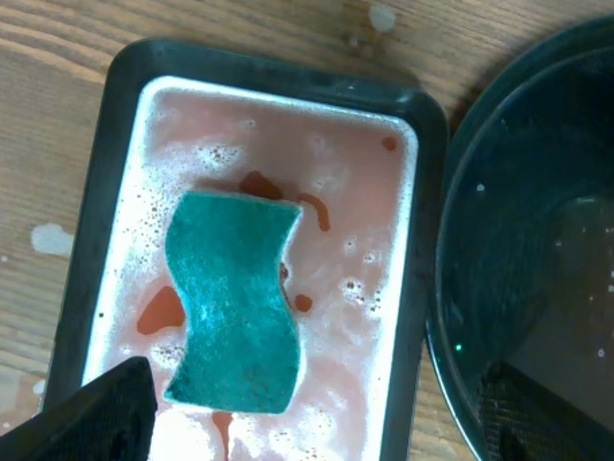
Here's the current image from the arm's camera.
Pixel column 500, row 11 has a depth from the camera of 296 mm.
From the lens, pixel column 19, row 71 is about 262 mm away.
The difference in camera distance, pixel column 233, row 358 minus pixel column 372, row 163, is -39 mm.
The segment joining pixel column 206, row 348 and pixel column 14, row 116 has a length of 179 mm.
